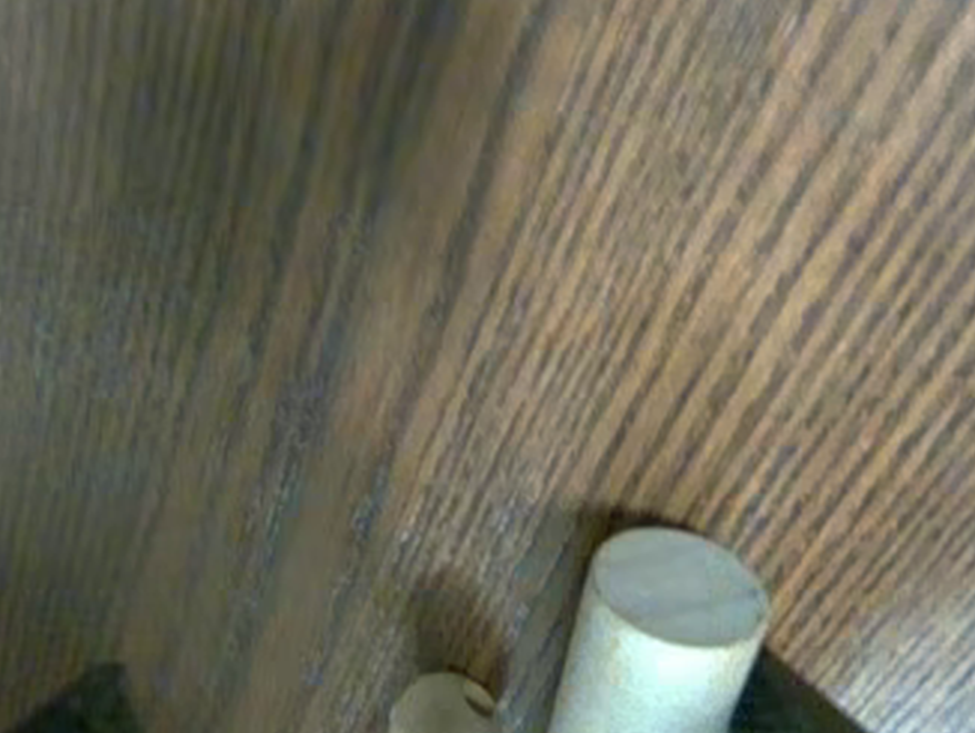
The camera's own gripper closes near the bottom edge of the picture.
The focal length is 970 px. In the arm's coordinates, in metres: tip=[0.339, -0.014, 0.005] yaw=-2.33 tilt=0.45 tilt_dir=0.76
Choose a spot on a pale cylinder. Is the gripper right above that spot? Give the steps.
Pale cylinder: at (668, 632)
Spot straight below the gripper: (476, 613)
Error right in the picture: about 0.022 m
Error up in the picture: about 0.014 m
Picture right, in the arm's axes = (cos(yaw), sin(yaw)) = (cos(-2.33), sin(-2.33)) = (-0.688, -0.725)
Picture up, in the arm's axes = (-sin(yaw), cos(yaw)) = (0.725, -0.688)
Move = error right * picture right + error up * picture up = 0.022 * (-0.688, -0.725) + 0.014 * (0.725, -0.688) = (-0.005, -0.026) m
New position = tip + move = (0.339, -0.014) + (-0.005, -0.026) = (0.334, -0.040) m
Distance to move = sqrt((-0.005)^2 + (-0.026)^2) = 0.026 m
Lined up (within 0.02 m)? 0.026 >= 0.02, so no
